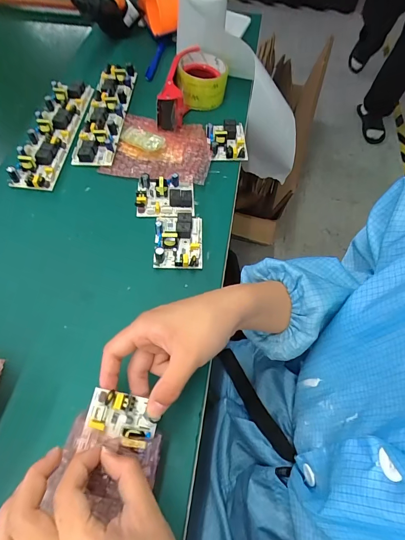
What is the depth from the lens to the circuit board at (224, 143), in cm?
53.4
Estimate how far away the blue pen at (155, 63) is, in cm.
65.4
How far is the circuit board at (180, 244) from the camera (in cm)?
43.3
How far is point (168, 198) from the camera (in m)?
0.456
